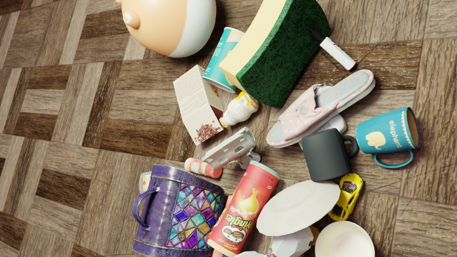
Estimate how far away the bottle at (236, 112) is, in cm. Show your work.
Edge pixels: (222, 125), (253, 98)
Actual span ≈ 10.8 cm
Span in the image = √((253 − 222)² + (125 − 98)²) = 41 px
Focal length ≈ 370 px
Depth = focal length × actual span / span in the image = 370 × 10.8 / 41 = 97.5 cm
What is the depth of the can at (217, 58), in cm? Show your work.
Edge pixels: (241, 31), (217, 87)
Actual span ≈ 16.4 cm
Span in the image = √((241 − 217)² + (87 − 31)²) = 61 px
Depth = focal length × actual span / span in the image = 370 × 16.4 / 61 = 99.5 cm
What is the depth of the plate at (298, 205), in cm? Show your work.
Edge pixels: (256, 227), (340, 189)
Actual span ≈ 19.0 cm
Span in the image = √((340 − 256)² + (227 − 189)²) = 92 px
Depth = focal length × actual span / span in the image = 370 × 19.0 / 92 = 76.4 cm
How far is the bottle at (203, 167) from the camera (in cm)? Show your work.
Edge pixels: (184, 162), (221, 173)
Actual span ≈ 10.5 cm
Span in the image = √((221 − 184)² + (173 − 162)²) = 39 px
Depth = focal length × actual span / span in the image = 370 × 10.5 / 39 = 99.6 cm
